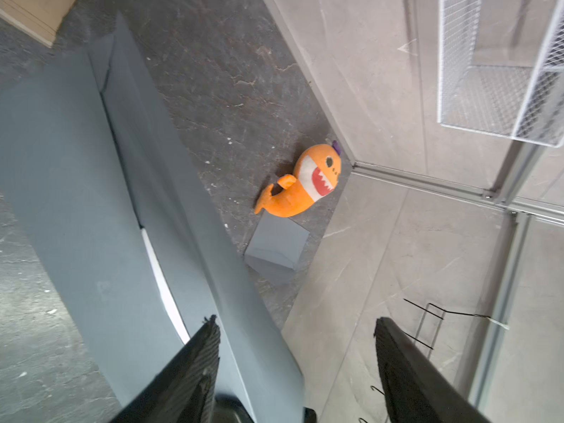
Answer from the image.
Are the gripper fingertips closer than 20cm to the orange plush? Write 1 for yes and 0 for no.
0
